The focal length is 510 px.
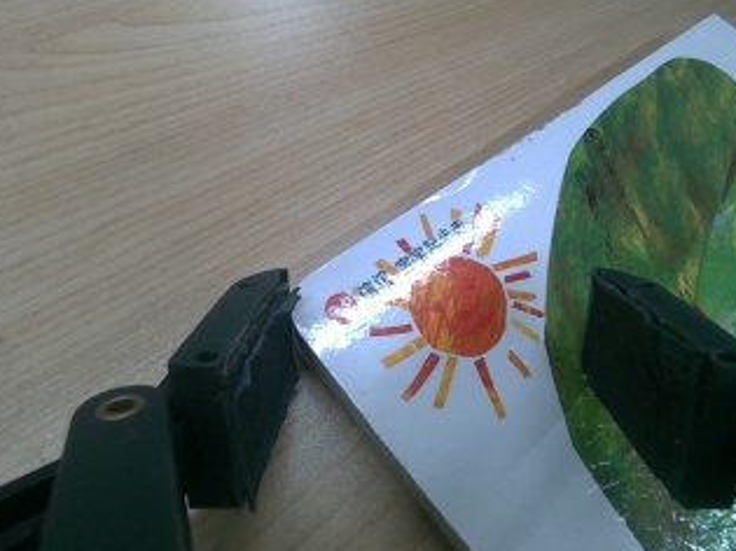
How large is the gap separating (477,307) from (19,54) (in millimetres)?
137

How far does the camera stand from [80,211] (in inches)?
4.77

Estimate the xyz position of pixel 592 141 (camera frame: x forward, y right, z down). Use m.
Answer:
(0.137, 0.062, -0.037)

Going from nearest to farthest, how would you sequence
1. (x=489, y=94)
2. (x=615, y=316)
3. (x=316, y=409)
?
(x=615, y=316), (x=316, y=409), (x=489, y=94)

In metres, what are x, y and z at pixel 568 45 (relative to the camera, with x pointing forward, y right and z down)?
(0.177, 0.072, -0.082)

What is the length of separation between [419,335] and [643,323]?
38mm

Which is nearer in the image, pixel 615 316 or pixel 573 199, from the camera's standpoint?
pixel 615 316

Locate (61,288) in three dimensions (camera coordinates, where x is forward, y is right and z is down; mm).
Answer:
(112, -67, 3)

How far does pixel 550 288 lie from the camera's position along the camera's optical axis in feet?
0.346

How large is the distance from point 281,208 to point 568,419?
0.082m

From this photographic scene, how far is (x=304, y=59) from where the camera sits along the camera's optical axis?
0.154 m

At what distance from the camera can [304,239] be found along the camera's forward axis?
12.7 centimetres

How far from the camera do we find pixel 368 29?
6.45 inches

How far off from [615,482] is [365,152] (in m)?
0.100

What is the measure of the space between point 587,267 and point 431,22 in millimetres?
107

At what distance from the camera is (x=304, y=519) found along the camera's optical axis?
10.0 centimetres

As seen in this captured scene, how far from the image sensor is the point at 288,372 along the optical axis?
95 millimetres

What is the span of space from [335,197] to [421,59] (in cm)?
6.2

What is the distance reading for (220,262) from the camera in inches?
4.76

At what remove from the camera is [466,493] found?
0.085m

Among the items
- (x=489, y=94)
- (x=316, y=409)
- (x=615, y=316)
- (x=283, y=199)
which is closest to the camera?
(x=615, y=316)

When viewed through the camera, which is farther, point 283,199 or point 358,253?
point 283,199

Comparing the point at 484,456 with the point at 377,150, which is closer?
the point at 484,456
